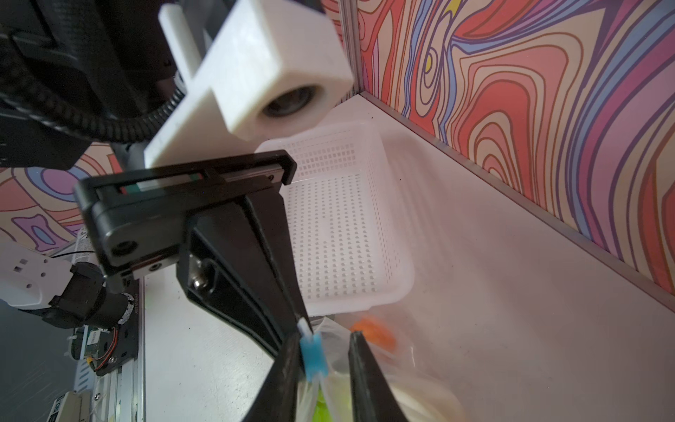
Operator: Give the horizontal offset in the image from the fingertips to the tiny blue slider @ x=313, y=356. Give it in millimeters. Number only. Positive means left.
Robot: 3
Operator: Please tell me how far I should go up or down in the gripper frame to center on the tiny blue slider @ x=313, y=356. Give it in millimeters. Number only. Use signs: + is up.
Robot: -6
